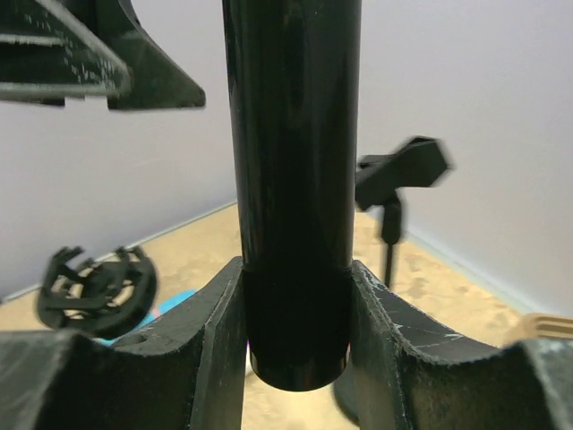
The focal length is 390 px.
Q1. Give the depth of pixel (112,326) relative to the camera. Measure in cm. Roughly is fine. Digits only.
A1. 34

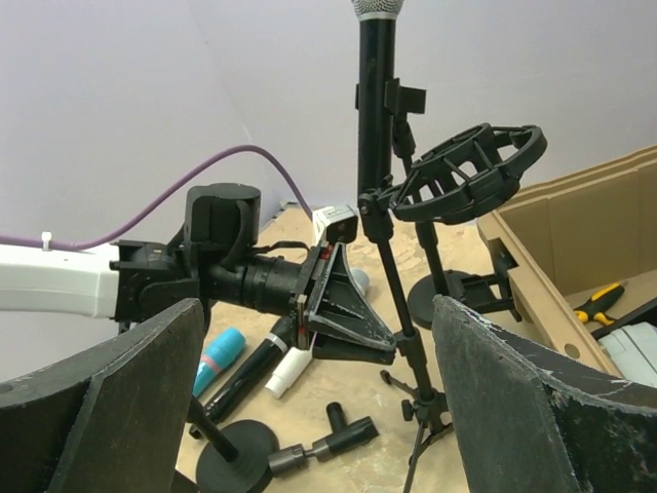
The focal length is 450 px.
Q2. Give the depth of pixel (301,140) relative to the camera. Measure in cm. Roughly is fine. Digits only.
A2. 93

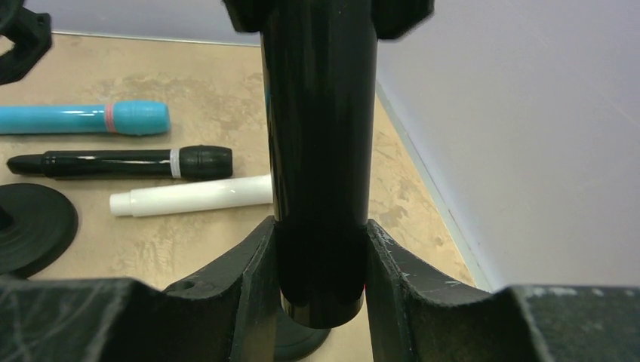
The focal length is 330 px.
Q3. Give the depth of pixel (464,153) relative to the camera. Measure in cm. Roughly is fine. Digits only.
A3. 47

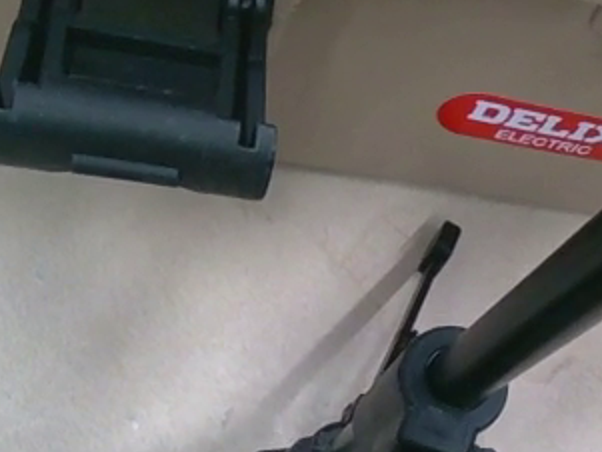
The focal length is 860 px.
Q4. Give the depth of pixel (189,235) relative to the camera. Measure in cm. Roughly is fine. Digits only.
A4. 31

